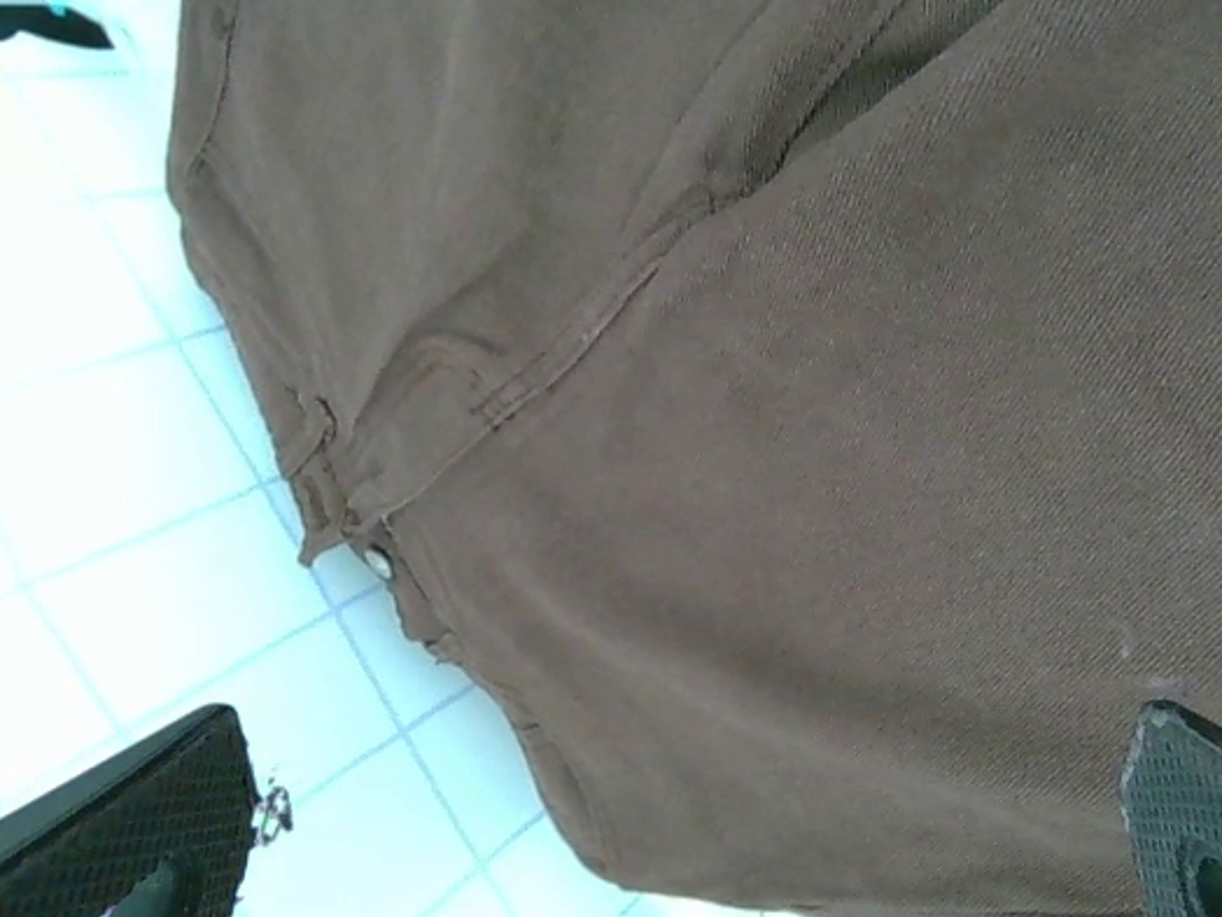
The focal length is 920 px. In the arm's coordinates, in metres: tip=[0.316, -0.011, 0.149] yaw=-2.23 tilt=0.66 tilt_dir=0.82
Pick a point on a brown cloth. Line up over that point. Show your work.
Brown cloth: pixel (833, 309)
Where the gripper would land: (1086, 377)
Error right in the picture ≈ -0.062 m
Error up in the picture ≈ 0.005 m
Picture right, in the arm's axes = (cos(yaw), sin(yaw)) = (cos(-2.23), sin(-2.23)) = (-0.612, -0.790)
Picture up, in the arm's axes = (-sin(yaw), cos(yaw)) = (0.790, -0.612)
Move = error right × picture right + error up × picture up = -0.062 × (-0.612, -0.790) + 0.005 × (0.790, -0.612) = (0.042, 0.046) m
Goal = tip + move = (0.316, -0.011) + (0.042, 0.046) = (0.358, 0.035) m
Length of the move = √(0.042² + 0.046²) = 0.062 m
Lined up already (within 0.02 m)? 0.062 ≥ 0.02, so no
